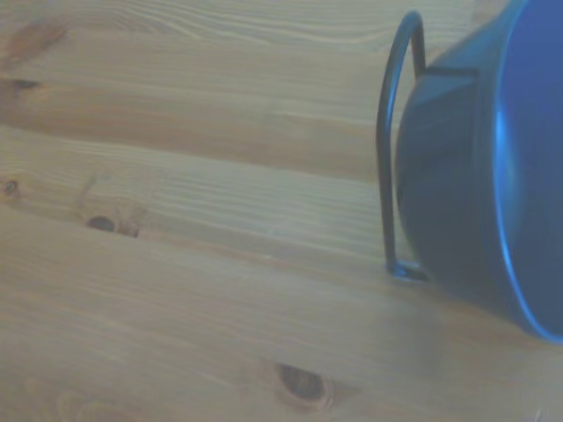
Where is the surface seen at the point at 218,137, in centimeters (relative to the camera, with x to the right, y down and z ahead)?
(-3.8, -4.7, 33.2)

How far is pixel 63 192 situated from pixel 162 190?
6.9 centimetres

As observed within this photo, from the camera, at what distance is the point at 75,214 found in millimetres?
342

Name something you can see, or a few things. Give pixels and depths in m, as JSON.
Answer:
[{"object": "bowl", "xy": [465, 176], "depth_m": 0.171}]

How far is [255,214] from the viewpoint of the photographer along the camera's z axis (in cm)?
30.9

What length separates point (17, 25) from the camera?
0.410 metres

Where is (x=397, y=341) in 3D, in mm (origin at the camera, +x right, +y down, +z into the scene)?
(58, 63, 268)

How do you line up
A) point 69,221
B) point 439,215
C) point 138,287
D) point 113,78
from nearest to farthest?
point 439,215
point 138,287
point 69,221
point 113,78

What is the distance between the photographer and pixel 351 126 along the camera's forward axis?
31.1 cm

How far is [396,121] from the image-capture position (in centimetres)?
30.4

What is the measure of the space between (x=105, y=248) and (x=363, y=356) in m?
0.166

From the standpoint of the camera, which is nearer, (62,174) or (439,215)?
(439,215)

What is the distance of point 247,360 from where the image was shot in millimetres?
284

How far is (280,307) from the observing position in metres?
0.289

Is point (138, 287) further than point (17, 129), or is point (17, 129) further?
point (17, 129)

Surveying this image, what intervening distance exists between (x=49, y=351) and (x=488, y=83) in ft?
0.901

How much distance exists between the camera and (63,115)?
0.370m

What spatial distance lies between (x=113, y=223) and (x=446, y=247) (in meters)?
0.217
